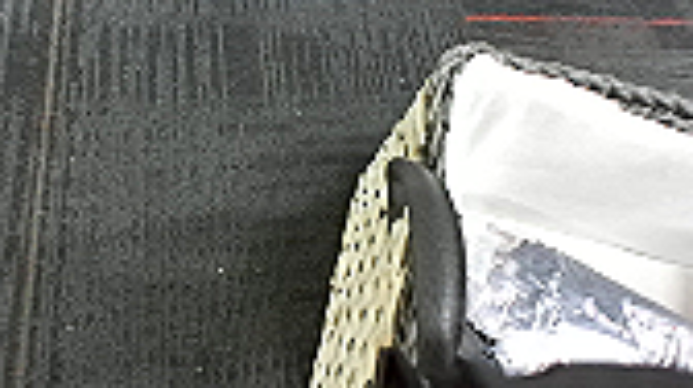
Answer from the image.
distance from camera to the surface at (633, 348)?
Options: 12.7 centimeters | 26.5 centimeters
26.5 centimeters
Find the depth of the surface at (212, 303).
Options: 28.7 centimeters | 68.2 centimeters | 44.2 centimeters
28.7 centimeters
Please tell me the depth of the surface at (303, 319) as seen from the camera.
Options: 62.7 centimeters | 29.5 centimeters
29.5 centimeters
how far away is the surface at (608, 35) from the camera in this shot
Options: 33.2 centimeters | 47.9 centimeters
47.9 centimeters
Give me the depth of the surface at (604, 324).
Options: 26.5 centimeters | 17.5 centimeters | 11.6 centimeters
26.5 centimeters
